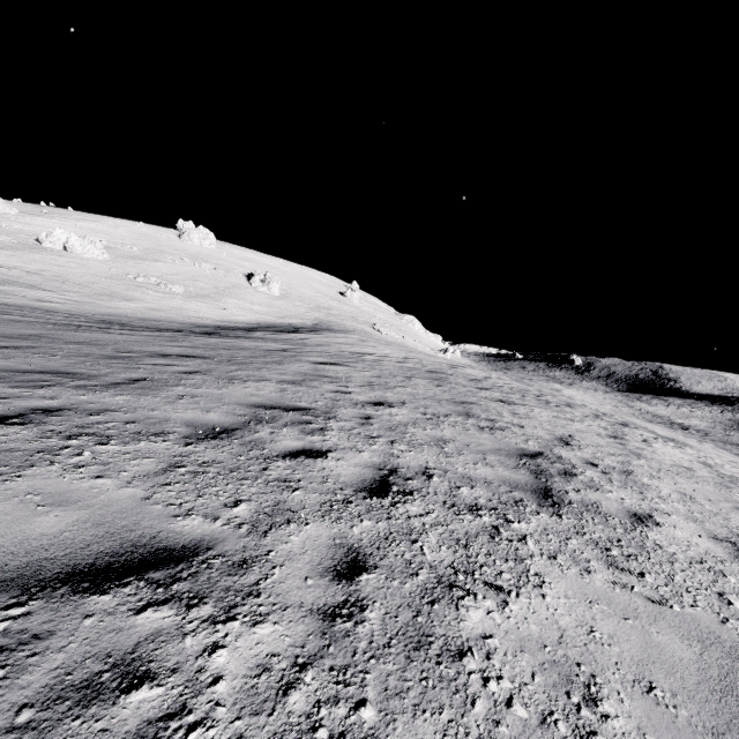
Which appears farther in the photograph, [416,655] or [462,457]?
[462,457]

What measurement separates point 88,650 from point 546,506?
4.19m

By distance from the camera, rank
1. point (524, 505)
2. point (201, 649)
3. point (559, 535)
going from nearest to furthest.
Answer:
point (201, 649) < point (559, 535) < point (524, 505)

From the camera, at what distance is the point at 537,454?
639 centimetres

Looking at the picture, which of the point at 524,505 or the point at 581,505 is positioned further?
the point at 581,505

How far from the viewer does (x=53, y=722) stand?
53.7 inches

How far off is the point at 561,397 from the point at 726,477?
11.5 meters

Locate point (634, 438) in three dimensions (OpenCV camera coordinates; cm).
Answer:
(826, 214, 1152)

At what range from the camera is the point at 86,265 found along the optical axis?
4278cm

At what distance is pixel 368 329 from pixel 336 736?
55676 millimetres

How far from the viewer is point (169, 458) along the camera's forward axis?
3.62m

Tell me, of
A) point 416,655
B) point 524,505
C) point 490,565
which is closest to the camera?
point 416,655

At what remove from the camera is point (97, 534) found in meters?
2.39

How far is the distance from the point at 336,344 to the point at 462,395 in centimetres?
1174

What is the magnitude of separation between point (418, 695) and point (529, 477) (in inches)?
154

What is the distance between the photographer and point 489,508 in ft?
12.7

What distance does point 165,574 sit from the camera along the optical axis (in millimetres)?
2160

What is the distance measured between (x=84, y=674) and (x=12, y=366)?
23.1 ft

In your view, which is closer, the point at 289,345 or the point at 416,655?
the point at 416,655

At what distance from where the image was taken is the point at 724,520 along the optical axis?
5254 millimetres

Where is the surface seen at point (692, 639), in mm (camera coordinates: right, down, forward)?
(2178, 1820, 2494)

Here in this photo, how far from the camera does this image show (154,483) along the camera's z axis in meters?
3.12

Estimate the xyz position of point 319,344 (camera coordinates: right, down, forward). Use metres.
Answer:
(-2.80, -1.38, 20.58)
